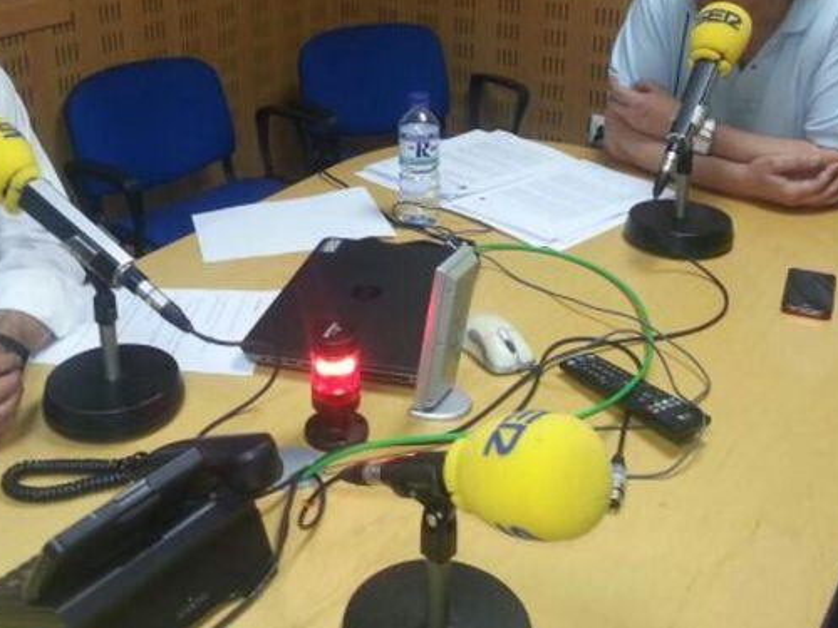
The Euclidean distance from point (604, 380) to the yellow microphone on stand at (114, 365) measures 0.60 metres.
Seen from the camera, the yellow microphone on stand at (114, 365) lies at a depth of 1.68 metres.
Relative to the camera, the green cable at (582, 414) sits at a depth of 1.66 metres.
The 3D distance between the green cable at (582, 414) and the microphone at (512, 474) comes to 0.50 metres.
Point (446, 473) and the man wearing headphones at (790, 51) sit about 1.38 metres from each other.
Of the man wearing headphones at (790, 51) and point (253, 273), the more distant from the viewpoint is the man wearing headphones at (790, 51).
